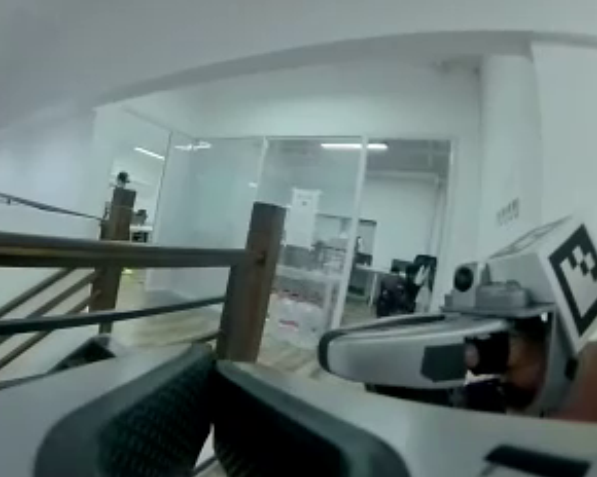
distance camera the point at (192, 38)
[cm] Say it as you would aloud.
one hundred eighty-four centimetres

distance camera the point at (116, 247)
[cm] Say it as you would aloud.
eighty centimetres

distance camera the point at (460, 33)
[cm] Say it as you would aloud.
one hundred twenty-five centimetres

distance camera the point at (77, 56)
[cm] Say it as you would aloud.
two hundred forty-nine centimetres

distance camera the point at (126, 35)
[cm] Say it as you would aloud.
two hundred sixteen centimetres

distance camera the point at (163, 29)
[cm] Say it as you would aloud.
one hundred ninety-seven centimetres

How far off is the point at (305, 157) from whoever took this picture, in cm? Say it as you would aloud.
three hundred seventy-one centimetres

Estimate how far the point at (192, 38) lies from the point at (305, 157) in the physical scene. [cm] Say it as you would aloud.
two hundred eight centimetres

